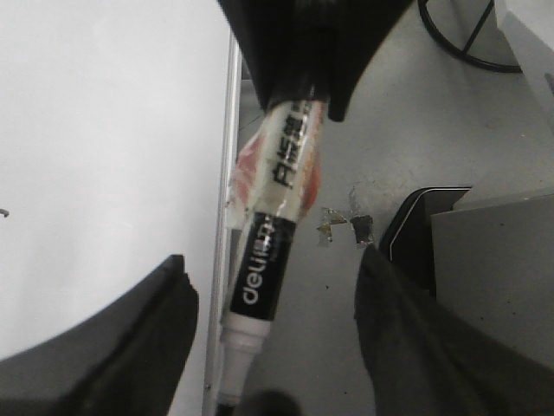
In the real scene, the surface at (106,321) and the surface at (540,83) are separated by 37.8 cm, point to point.
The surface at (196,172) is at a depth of 38.1 cm.
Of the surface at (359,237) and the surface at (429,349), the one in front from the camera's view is the surface at (429,349).
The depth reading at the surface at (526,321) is 55.1 cm.
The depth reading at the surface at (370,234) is 105.9 cm.
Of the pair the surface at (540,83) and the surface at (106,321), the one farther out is the surface at (540,83).
